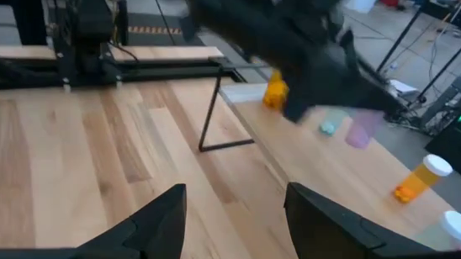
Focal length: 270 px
(1) Would a 100 mm advance of the TCP along its approach vector fall short of the small orange bottle at <435, 168>? Yes or no?
Solution: yes
(2) is the small orange bottle at <435, 168> on the gripper's right side
Yes or no?
Solution: yes
